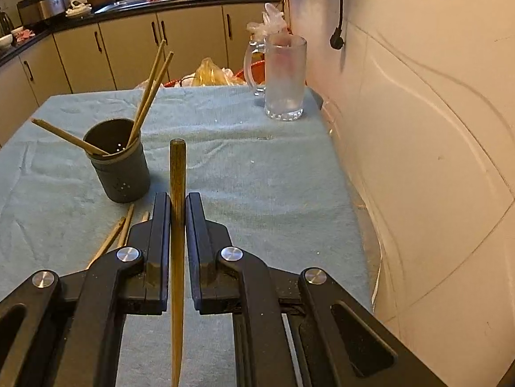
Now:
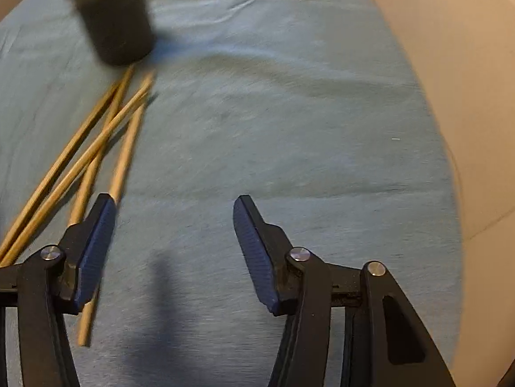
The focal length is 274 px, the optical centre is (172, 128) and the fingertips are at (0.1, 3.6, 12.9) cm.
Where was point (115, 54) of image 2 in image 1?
[121, 195]
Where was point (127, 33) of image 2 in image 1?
[129, 183]
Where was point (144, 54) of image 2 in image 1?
[142, 195]
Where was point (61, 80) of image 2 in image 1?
[80, 209]
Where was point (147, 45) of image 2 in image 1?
[145, 188]
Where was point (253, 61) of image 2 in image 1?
[220, 203]
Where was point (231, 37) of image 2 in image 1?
[206, 181]
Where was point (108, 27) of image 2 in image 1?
[116, 180]
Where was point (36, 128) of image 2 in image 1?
[64, 244]
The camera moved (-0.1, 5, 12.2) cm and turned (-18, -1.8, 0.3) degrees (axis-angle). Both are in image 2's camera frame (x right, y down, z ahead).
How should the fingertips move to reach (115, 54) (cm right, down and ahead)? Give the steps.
Match in image 1: (121, 195)
Lens distortion: too large to triangulate
Depth by eye: about 26.9 cm
Right of the camera: about -5.8 cm
Down from the camera: about -7.6 cm
Offset = (right, down, depth) - fingertips = (-5.8, -7.6, 26.9) - (0.1, 3.6, 12.9) = (-5.9, -11.2, 14.0) cm
Would closing now pinch that exact spot? no
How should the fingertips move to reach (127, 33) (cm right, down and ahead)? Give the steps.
Match in image 1: (129, 183)
Lens distortion: too large to triangulate
Depth by eye: about 25.2 cm
Right of the camera: about -4.4 cm
Down from the camera: about -9.3 cm
Offset = (right, down, depth) - fingertips = (-4.4, -9.3, 25.2) - (0.1, 3.6, 12.9) = (-4.5, -12.9, 12.3) cm
Would closing now pinch that exact spot? no
